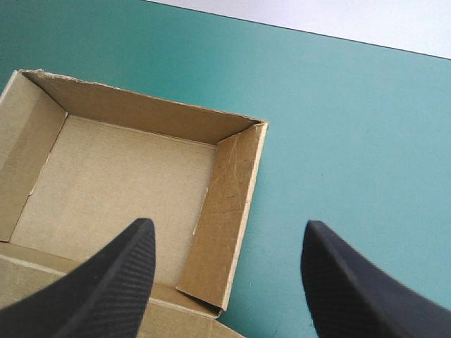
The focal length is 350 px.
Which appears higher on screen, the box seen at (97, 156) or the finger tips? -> The box seen at (97, 156) is higher in the picture.
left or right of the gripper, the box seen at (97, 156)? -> I'm going with left.
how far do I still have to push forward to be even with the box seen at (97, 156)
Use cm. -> About 32.1 cm.
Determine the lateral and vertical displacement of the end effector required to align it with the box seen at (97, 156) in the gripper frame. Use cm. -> It's 16.8 cm left and 9.3 cm down.
